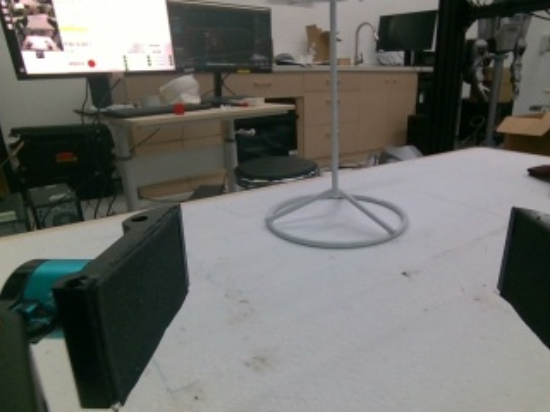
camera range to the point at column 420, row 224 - 34.7 cm
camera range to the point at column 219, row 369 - 18.5 cm
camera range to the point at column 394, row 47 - 336.7 cm
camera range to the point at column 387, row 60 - 350.2 cm
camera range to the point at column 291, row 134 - 296.2 cm
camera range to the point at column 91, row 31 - 148.1 cm
